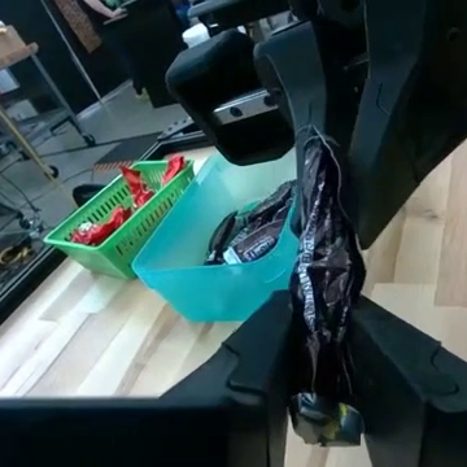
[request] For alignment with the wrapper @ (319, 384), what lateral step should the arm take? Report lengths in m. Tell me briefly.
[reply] Probably 0.002 m left.
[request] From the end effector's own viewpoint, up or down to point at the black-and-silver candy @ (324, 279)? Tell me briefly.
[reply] Needs to go up.
